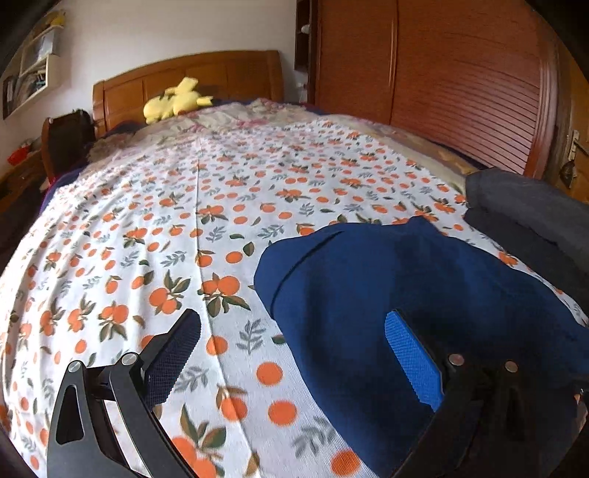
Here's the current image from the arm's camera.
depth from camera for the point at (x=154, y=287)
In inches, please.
It's about 9.0 inches away.

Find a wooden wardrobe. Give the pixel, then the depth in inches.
(x=441, y=81), 21.4 inches

